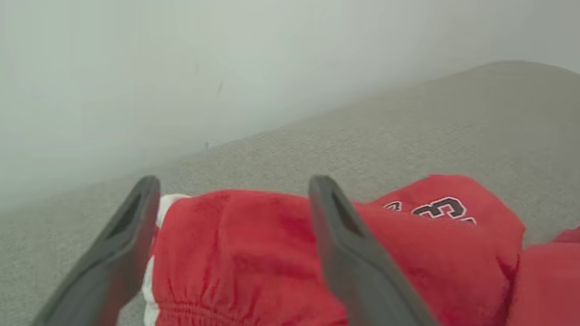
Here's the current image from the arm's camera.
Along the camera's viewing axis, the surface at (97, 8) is 39 centimeters out.
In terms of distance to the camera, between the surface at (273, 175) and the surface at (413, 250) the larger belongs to the surface at (273, 175).
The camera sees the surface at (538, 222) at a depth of 32 centimeters.
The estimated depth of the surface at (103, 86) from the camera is 43 centimeters.
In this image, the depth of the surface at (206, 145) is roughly 55 centimeters.
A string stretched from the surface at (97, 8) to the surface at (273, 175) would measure 27 centimeters.
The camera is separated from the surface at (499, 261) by 19 centimeters.
